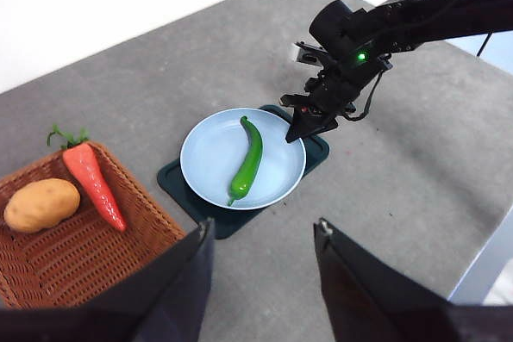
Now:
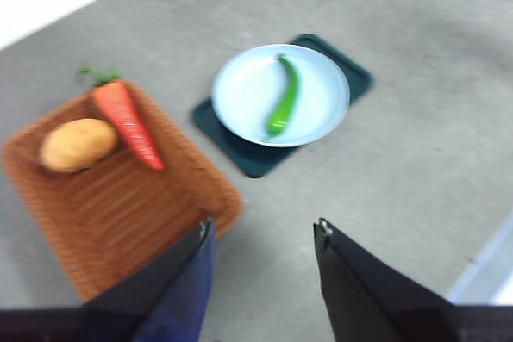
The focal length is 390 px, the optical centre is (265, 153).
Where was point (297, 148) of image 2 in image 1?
[260, 210]
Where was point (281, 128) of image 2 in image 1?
[244, 191]
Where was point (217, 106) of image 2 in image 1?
[184, 168]
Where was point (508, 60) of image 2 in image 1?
[447, 135]
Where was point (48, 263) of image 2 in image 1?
hidden
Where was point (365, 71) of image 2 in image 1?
[320, 139]
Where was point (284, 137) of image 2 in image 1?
[247, 200]
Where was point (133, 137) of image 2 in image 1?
[99, 197]
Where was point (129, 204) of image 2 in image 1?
[89, 266]
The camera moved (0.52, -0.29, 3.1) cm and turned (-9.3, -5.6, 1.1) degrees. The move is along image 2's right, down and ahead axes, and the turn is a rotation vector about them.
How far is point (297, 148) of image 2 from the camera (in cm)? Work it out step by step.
Match in image 1: (260, 210)
Lens distortion: small
Without the rotation = (260, 210) rotated by (9.3, 5.6, -1.1) degrees = (299, 146)
Shift in x = 299 − 297 = 2 px, too small to triangulate
Depth ≈ 57.3 cm
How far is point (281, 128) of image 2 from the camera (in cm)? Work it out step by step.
Match in image 1: (244, 191)
Lens distortion: small
Without the rotation = (244, 191) rotated by (9.3, 5.6, -1.1) degrees = (282, 128)
Shift in x = 282 − 281 = 1 px, too small to triangulate
Depth ≈ 57.3 cm
